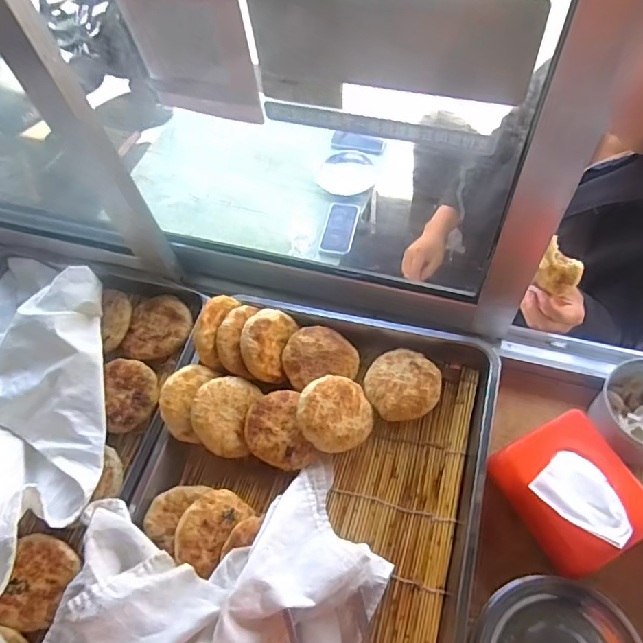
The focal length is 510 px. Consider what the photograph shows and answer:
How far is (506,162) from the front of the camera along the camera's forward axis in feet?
1.481

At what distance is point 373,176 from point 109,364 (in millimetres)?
904

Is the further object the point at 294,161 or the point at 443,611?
the point at 294,161

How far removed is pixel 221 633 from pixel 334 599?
114mm

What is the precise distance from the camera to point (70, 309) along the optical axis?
69.5 cm

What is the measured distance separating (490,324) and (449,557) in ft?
0.948

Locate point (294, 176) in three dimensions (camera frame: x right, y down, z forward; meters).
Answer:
(-0.069, -0.386, 1.383)

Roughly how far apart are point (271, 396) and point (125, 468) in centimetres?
20.0

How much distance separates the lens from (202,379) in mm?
626

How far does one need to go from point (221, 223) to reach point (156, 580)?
940 mm

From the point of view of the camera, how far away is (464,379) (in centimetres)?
64.3

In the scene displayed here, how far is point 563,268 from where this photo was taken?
0.639 meters

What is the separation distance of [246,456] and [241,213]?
0.845 meters

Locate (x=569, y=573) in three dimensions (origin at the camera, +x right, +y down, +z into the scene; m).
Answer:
(0.259, 0.263, 0.506)

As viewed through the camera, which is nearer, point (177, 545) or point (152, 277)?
point (177, 545)

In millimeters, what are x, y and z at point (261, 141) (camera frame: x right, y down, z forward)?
(-165, -498, 1452)

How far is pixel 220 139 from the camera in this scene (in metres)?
1.452

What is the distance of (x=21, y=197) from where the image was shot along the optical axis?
1.658 metres

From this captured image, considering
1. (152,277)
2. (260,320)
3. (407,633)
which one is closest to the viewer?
(407,633)

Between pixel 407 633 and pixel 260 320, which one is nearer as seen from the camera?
pixel 407 633

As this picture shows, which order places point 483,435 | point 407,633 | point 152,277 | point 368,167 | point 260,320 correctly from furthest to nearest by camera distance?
point 368,167 → point 152,277 → point 260,320 → point 483,435 → point 407,633

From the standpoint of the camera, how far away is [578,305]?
0.701 meters

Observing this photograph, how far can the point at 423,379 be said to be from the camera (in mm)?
622
